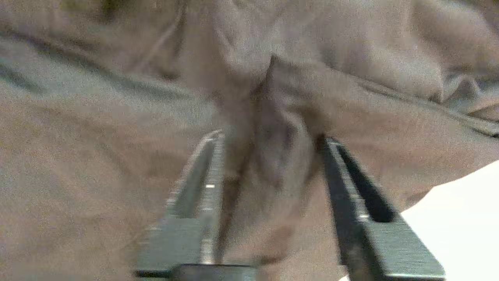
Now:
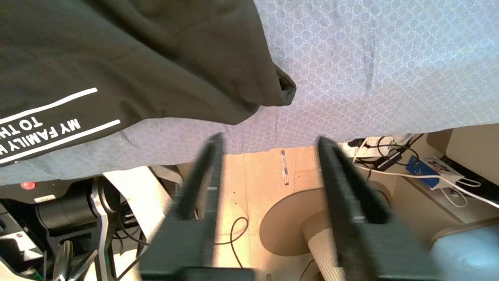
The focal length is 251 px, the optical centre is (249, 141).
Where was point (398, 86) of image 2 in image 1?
out of view
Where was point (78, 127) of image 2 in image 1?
out of view
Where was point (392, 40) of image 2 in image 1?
out of view
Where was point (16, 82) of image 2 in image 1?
out of view
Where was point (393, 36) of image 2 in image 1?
out of view
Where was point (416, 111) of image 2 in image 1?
out of view
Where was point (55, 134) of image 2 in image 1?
out of view
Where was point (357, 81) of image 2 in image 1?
out of view
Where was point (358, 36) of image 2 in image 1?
out of view
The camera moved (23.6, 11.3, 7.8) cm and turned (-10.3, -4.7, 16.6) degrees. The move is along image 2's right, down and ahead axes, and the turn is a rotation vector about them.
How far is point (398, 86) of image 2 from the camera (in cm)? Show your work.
Match in image 1: out of view, so can't triangulate
Depth by eye ~ 23.0 cm
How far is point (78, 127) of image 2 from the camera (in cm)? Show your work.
Match in image 1: out of view, so can't triangulate
Depth by eye ~ 18.6 cm
